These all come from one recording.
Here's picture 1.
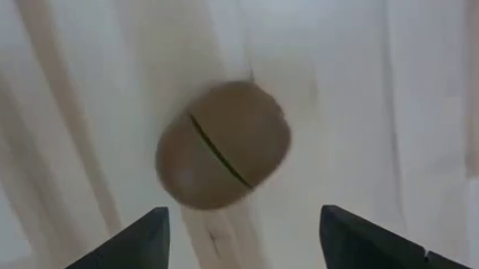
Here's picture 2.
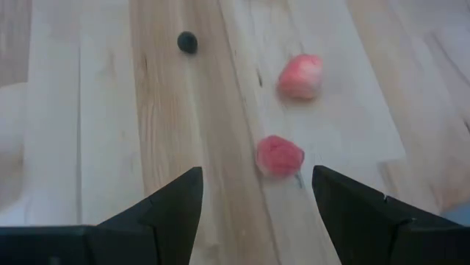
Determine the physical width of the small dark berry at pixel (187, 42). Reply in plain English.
About 0.015m.
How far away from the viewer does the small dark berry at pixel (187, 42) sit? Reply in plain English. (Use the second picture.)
I'd estimate 0.180m.
